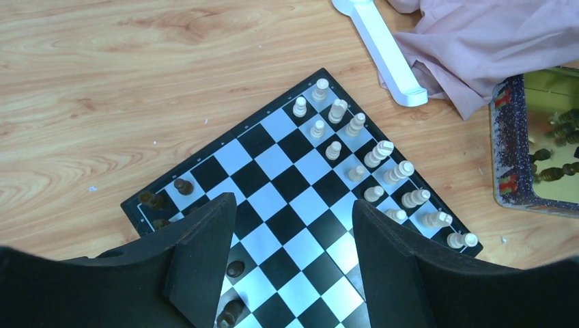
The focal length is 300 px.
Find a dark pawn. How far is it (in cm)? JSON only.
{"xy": [151, 199], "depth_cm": 28.6}
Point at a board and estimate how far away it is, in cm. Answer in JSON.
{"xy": [264, 163], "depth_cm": 33.1}
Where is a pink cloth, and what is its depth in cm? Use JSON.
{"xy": [479, 41], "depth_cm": 32.5}
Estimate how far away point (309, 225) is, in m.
0.315
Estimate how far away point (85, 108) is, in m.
0.350
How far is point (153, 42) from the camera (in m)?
0.381
